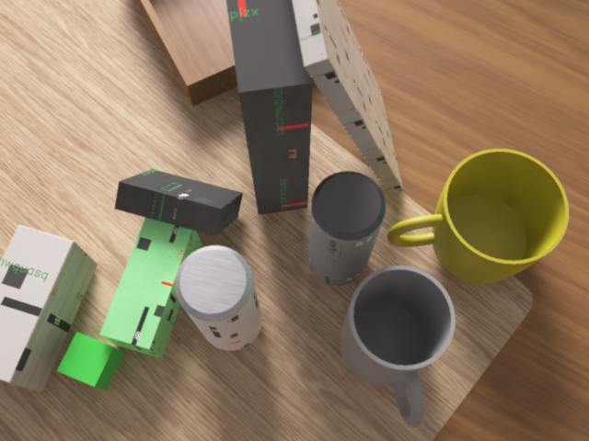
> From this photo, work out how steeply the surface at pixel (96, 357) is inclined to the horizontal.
0 degrees
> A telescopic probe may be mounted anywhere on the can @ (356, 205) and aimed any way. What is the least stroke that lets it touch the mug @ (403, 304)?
2.1 cm
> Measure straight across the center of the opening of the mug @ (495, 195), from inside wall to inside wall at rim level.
9.3 cm
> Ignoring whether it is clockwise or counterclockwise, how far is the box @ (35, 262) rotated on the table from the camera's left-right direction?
73 degrees
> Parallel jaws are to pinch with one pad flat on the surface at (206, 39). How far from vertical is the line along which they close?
0 degrees
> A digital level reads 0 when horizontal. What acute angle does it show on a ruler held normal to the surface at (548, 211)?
3 degrees
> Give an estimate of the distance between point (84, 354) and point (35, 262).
8.3 cm
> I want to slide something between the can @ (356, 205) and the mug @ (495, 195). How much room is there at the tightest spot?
1.3 cm
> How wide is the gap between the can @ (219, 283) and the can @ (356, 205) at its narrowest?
5.7 cm
